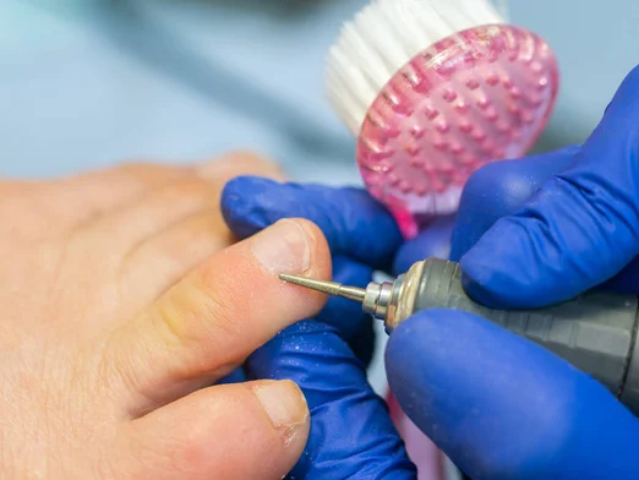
From the camera, how far is the pink brush handle?
[A] 462 mm
[B] 136 mm
[C] 74 mm
[D] 251 mm

[D] 251 mm

In this picture, how far from the camera is the metal drill bit?
[A] 233 mm
[B] 329 mm
[C] 117 mm
[D] 165 mm

[A] 233 mm

What's the camera depth reading for point [520, 328]?
[A] 215 mm
[B] 113 mm
[C] 408 mm
[D] 776 mm

[A] 215 mm

Could you check which is nearer to the camera, point [207, 294] or point [552, 398]?
[A] point [207, 294]
[B] point [552, 398]

[B] point [552, 398]

